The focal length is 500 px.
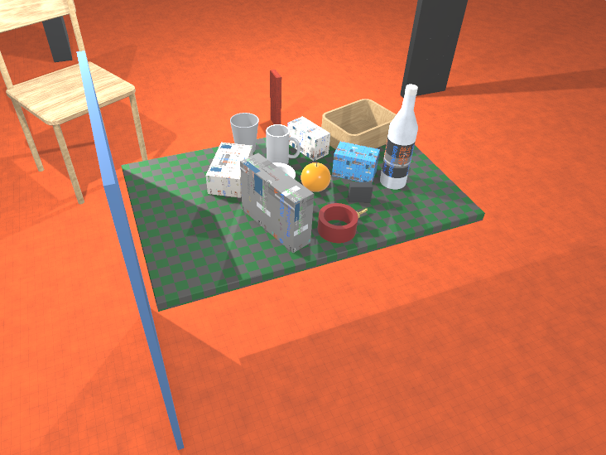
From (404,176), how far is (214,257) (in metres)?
0.587

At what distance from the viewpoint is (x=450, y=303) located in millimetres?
2035

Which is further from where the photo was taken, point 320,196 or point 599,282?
point 599,282

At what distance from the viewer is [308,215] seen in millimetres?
1201

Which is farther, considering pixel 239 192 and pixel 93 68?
pixel 93 68

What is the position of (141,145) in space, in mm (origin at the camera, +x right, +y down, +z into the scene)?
(-809, -412, 2503)

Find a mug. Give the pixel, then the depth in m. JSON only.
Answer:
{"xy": [280, 144], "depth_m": 1.458}

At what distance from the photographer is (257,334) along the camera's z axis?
188.6cm

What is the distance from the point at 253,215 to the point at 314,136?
0.344 m

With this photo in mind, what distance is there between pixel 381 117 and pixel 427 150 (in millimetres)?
1265

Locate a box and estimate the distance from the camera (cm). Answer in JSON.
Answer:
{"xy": [227, 170], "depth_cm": 138.0}

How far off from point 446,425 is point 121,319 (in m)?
1.223

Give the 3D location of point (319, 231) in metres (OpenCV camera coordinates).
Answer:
(0.044, 0.010, 1.293)

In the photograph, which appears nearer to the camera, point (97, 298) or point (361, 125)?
point (361, 125)

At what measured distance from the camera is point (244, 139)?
1.507 meters

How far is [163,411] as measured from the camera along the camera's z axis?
1648 millimetres

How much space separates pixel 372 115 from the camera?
5.569 ft

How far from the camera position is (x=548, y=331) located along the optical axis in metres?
1.954

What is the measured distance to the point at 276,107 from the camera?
9.418ft

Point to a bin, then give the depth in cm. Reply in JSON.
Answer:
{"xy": [358, 123], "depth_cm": 171.3}
